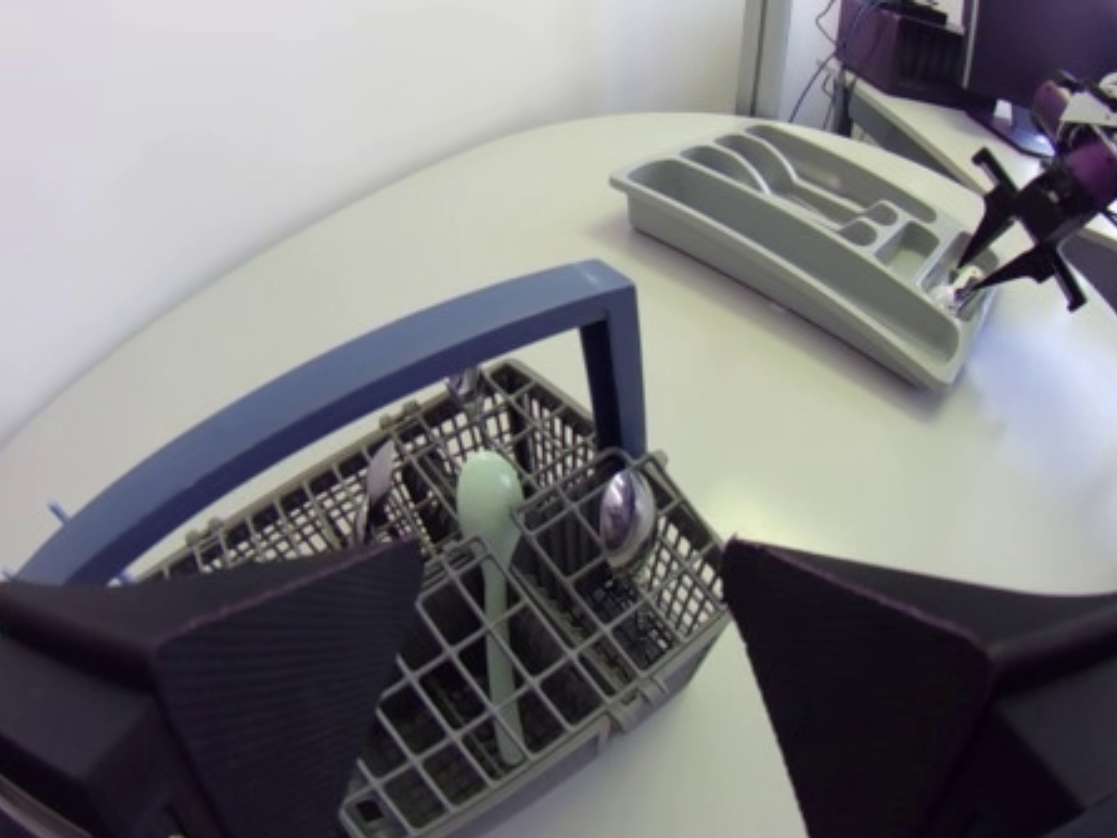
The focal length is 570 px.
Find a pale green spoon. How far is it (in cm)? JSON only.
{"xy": [490, 498], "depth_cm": 18.6}
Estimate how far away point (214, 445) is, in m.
0.097
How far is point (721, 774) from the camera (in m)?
0.231
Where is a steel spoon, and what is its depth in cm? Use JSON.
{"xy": [621, 513], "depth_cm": 16.8}
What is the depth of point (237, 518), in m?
0.200
